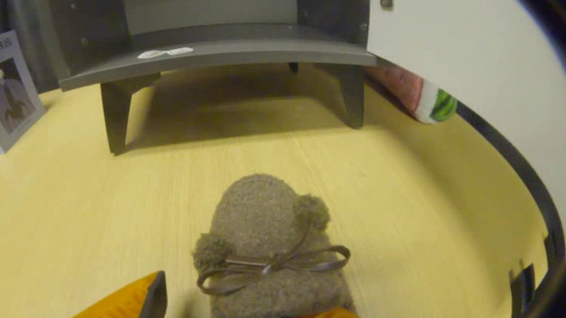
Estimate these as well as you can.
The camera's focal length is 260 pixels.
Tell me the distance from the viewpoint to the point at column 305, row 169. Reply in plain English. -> Along the camera's viewing axis, the point at column 305, row 169 is 295 mm out.
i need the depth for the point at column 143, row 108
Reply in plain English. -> The z-distance from the camera to the point at column 143, row 108 is 393 mm.
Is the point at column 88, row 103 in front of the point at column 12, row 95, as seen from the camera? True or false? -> false
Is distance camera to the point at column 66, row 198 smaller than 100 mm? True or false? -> false
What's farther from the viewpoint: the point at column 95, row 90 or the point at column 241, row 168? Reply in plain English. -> Of the point at column 95, row 90 and the point at column 241, row 168, the more remote from the camera is the point at column 95, row 90.
